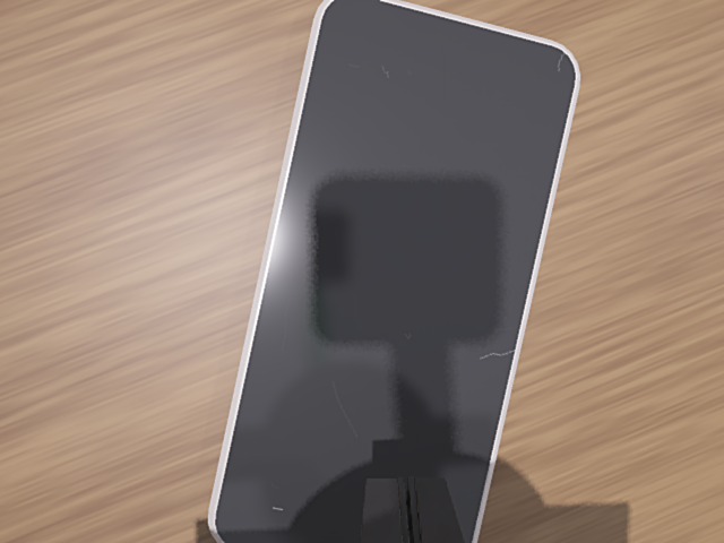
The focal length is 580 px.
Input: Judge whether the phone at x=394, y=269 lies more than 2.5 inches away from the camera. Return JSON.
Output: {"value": true}
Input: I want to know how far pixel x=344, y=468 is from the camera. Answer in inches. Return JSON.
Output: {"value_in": 5.8}
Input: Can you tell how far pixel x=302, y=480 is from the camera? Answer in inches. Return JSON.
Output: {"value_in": 5.8}
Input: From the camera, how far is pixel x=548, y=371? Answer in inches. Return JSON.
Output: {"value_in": 6.3}
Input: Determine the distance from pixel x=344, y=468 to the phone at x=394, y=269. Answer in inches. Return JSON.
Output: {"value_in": 2.1}
